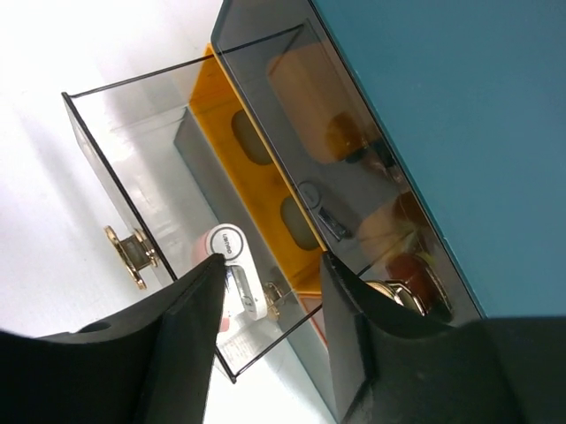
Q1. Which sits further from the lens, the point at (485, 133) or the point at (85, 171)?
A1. the point at (85, 171)

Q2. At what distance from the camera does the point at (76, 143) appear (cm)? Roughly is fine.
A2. 29 centimeters

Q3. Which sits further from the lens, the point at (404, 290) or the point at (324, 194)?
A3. the point at (324, 194)

